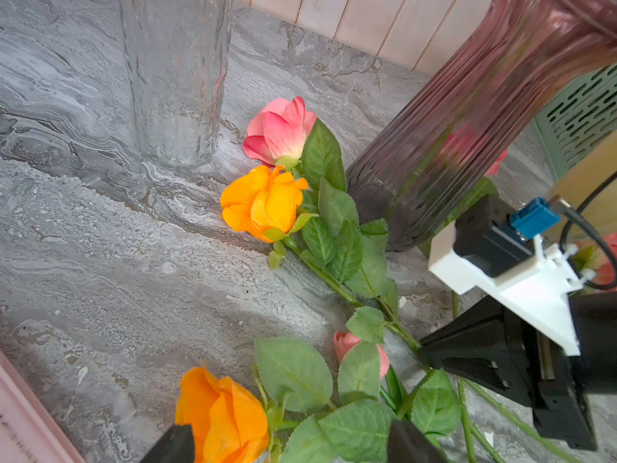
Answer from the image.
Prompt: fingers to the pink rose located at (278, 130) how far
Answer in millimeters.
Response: 247

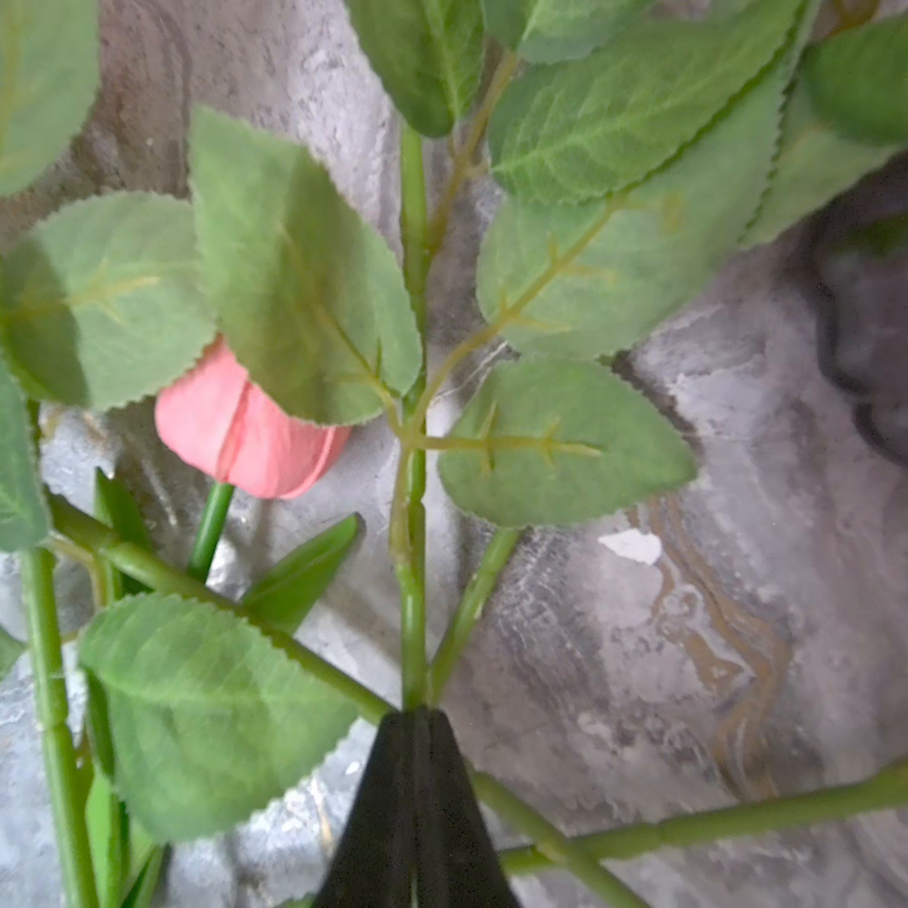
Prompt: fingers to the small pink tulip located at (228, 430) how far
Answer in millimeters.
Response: 63

